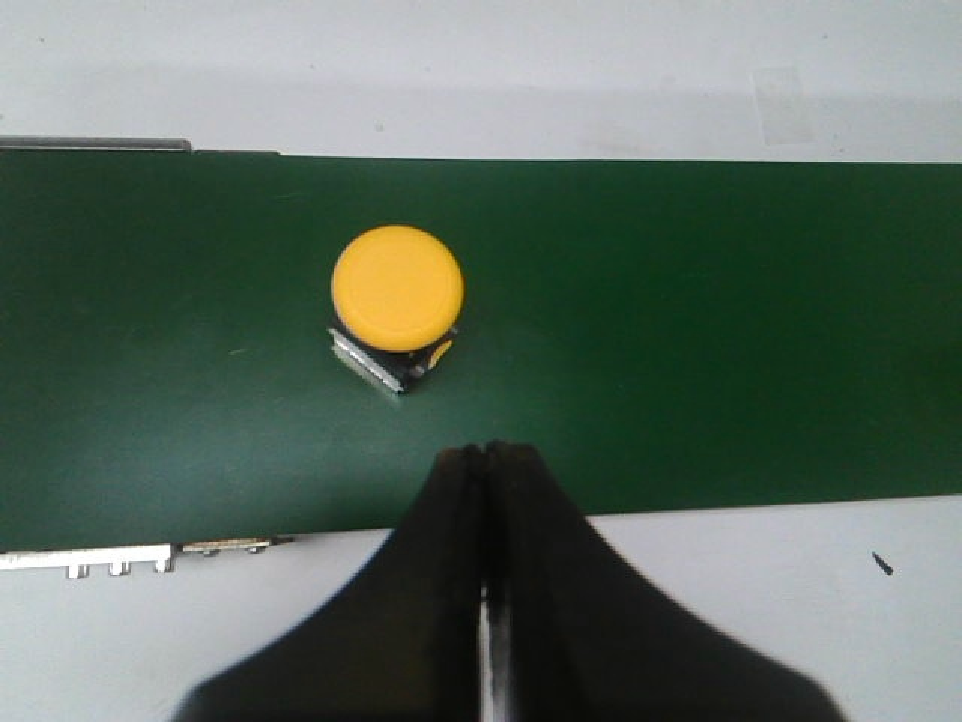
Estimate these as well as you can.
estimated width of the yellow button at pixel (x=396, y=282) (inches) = 1.5
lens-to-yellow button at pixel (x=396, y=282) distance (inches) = 8.1
